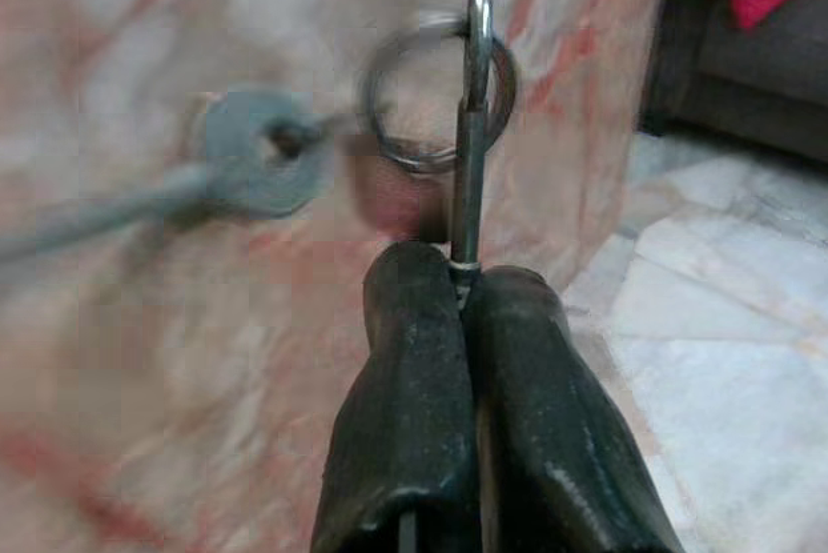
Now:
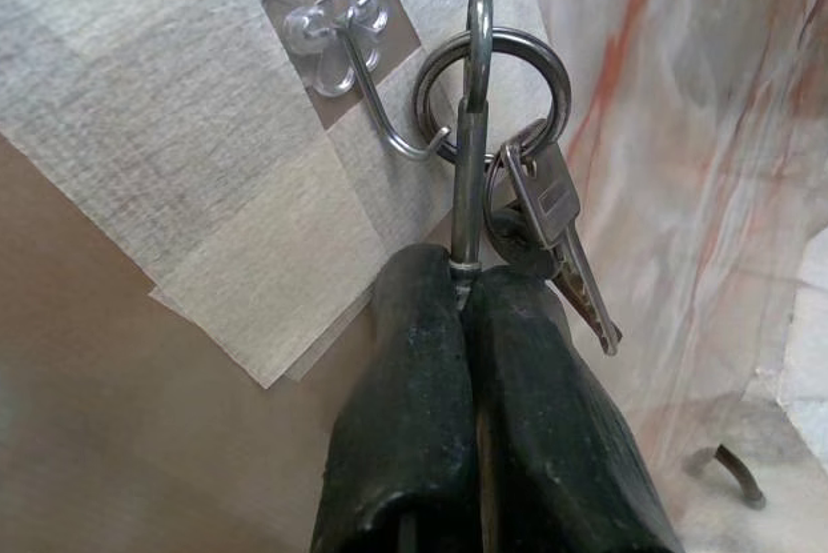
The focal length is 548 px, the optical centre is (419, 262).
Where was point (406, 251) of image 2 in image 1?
moved
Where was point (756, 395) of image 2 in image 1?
[586, 328]
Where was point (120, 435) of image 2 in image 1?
out of view
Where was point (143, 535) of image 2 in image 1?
out of view
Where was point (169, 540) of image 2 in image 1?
out of view
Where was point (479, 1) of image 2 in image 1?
moved
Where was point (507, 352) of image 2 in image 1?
on the gripper
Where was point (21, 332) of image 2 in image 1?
out of view
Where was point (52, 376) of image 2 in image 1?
out of view
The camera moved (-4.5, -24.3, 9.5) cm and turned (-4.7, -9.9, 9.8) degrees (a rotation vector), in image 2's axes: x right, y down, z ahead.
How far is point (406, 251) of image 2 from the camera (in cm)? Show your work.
Same point in image 1: it moved, so can't triangulate
Depth: about 10.5 cm
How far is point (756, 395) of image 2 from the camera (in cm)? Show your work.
Same point in image 1: (586, 328)
Lens distortion: small
With the camera's turn undone = (586, 328) rotated by (4.7, 9.9, -9.8) degrees = (701, 246)
Parallax in y = 246 - 395 = -149 px
Pixels from centre = 246 - 262 = -16 px
Depth = (focal length * move down - pixels from centre * move ahead) / parallax = (548 * (-24.3) - (-16) * 9.5) / (-149) = (-13316.4 - (-152)) / (-149) = -13164.4 / (-149) = 88.4 cm
